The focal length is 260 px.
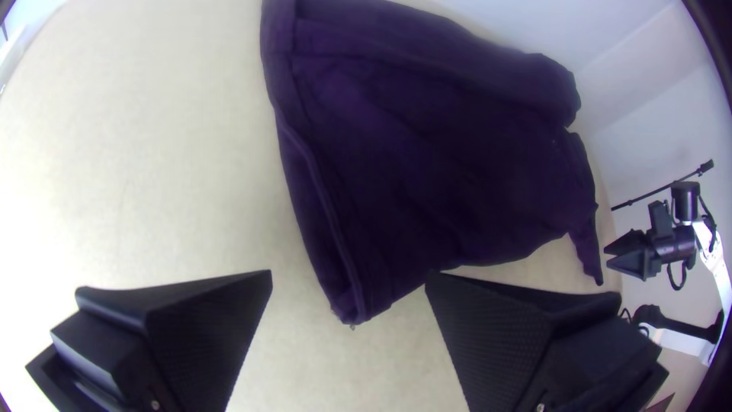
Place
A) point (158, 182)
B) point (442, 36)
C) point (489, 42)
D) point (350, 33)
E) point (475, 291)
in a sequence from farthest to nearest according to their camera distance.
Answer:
point (489, 42) → point (442, 36) → point (350, 33) → point (158, 182) → point (475, 291)

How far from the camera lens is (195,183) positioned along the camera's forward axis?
0.447ft

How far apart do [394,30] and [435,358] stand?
1.027 feet

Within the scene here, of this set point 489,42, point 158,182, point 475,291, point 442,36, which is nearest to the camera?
point 475,291

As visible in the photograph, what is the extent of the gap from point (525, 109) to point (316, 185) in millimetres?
333

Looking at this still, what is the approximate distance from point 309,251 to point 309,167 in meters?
0.050

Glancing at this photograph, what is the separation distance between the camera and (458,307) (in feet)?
0.270

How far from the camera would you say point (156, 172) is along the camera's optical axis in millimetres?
128

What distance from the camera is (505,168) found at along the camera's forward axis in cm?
23.7

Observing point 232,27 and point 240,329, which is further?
point 232,27

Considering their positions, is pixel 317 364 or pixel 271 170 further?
pixel 271 170

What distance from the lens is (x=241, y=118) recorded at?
15.7 centimetres

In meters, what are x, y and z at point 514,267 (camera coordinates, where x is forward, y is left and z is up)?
(0.211, -0.159, -0.054)

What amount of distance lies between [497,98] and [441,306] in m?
0.293

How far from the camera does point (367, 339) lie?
0.482 ft

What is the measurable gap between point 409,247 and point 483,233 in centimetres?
7.9

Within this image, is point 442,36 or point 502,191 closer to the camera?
point 502,191

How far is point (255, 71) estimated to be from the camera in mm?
170

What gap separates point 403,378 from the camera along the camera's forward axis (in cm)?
14.7

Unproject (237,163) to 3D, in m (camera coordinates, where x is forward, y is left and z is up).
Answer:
(0.149, 0.067, 0.029)

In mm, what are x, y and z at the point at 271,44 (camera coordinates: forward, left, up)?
(173, 61, 133)

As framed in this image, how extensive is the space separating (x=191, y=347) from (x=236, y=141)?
5.18 inches

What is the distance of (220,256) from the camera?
13.1 centimetres
